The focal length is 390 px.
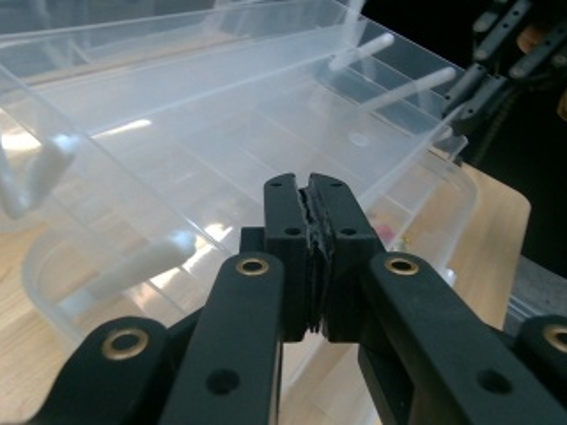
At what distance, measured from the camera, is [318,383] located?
11.39 inches

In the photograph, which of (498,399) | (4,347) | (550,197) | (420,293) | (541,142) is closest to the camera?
(498,399)

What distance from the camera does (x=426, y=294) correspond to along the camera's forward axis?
0.219 feet

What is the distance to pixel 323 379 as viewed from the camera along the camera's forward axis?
292 millimetres

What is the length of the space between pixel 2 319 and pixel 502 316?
432 millimetres

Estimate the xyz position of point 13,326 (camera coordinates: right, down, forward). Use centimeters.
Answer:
(-18.9, 8.0, 26.3)

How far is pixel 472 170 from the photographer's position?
569mm

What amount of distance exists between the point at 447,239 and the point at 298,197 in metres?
0.22

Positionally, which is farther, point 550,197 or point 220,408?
point 550,197

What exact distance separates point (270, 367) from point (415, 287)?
0.102ft

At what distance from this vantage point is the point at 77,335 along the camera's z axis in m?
0.18

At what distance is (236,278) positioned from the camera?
0.07 metres

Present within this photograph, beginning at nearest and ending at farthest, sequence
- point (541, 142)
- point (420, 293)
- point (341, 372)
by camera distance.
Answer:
point (420, 293) < point (341, 372) < point (541, 142)

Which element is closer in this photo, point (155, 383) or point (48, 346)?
point (155, 383)

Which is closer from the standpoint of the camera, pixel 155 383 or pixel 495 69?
pixel 155 383

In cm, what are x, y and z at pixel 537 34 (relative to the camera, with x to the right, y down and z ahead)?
(17.4, -12.2, 26.5)

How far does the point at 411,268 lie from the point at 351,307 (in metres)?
0.02

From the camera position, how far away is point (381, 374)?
0.07m

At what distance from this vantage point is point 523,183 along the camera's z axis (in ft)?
3.63

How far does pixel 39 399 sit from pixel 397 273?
26.3 centimetres

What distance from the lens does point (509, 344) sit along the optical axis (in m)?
0.06

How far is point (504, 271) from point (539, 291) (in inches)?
46.12

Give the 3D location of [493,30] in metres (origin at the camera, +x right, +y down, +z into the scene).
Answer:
(0.140, -0.121, 0.258)
